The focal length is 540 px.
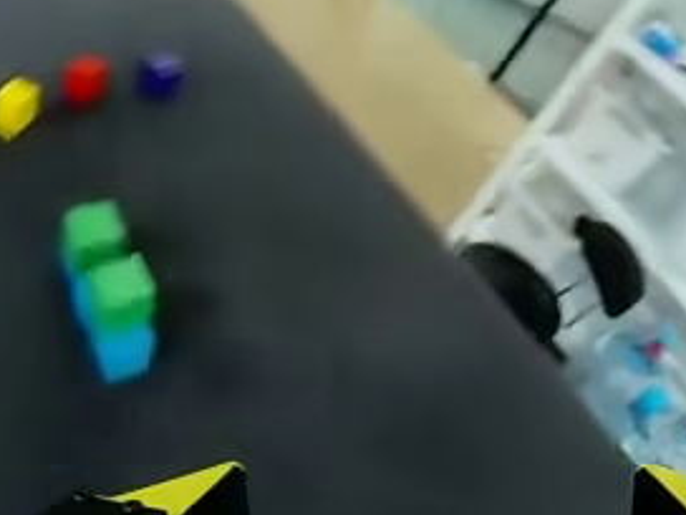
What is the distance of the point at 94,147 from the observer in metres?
0.423

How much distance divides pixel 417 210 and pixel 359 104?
1947 millimetres

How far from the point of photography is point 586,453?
0.415 metres

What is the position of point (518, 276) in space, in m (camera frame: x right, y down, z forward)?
(0.444, 0.047, 1.306)

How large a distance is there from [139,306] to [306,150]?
0.313m

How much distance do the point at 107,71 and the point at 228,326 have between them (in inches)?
12.85

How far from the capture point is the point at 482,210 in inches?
68.32

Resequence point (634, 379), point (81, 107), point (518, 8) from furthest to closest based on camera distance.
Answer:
point (518, 8), point (634, 379), point (81, 107)

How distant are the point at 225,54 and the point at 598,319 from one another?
1133 mm

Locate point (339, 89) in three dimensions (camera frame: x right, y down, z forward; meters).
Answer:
(-0.038, -0.775, 2.399)

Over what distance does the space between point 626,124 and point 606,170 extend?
156 mm

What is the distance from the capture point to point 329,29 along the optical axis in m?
2.865

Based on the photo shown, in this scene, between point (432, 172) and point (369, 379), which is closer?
point (369, 379)

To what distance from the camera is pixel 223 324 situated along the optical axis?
0.364 meters

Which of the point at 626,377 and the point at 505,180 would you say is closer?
the point at 626,377

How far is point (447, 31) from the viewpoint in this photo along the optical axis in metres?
3.642

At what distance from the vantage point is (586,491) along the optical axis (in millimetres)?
384

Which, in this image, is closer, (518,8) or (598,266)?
(598,266)

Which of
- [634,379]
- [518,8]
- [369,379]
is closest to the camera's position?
[369,379]

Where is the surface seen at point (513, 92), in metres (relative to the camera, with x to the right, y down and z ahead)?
(1.125, -1.151, 3.405)

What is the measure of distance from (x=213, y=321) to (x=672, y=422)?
1184 mm

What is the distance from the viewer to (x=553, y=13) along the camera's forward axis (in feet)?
9.928

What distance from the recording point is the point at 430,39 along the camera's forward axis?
3.530 meters
